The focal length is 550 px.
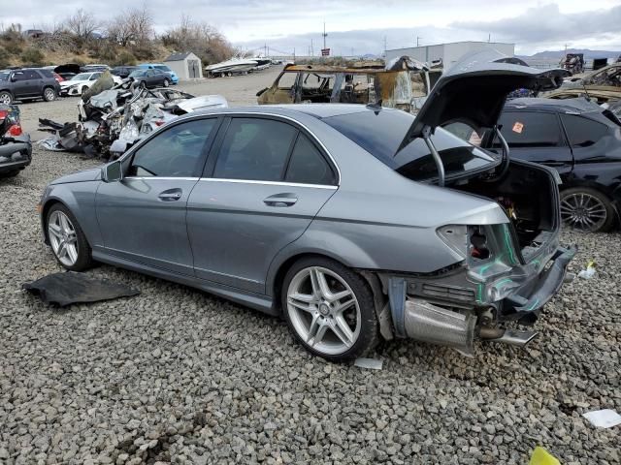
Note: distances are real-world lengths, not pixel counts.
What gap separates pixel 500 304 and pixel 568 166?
387 centimetres

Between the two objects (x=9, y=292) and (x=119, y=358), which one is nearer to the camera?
(x=119, y=358)

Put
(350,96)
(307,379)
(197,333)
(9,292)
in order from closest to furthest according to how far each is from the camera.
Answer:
(307,379) < (197,333) < (9,292) < (350,96)

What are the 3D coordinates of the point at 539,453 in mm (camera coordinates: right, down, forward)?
(1019, 988, 2453)

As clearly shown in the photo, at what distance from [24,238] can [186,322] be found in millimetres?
3284

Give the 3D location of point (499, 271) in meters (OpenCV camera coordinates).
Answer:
(1.01, 0.21, 2.95)

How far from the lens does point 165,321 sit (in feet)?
13.4

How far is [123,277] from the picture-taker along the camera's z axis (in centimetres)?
497

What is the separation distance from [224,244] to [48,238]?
2.52 m

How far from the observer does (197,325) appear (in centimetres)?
399

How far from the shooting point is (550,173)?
3.75 metres

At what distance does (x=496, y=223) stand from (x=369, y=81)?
930 cm

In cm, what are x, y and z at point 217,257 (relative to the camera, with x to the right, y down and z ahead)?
(-64, 17, 381)

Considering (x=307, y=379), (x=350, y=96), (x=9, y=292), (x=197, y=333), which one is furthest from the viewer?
(x=350, y=96)

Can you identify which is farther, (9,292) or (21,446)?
(9,292)

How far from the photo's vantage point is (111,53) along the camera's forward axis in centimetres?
6041

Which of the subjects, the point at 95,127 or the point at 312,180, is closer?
the point at 312,180

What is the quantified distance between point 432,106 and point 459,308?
45.1 inches

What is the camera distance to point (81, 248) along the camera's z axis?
4.94 metres

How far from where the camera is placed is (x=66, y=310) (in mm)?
4285

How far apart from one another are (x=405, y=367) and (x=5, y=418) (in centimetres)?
226

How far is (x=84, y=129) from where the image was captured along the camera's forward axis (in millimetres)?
12266

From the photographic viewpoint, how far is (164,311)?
4.23m
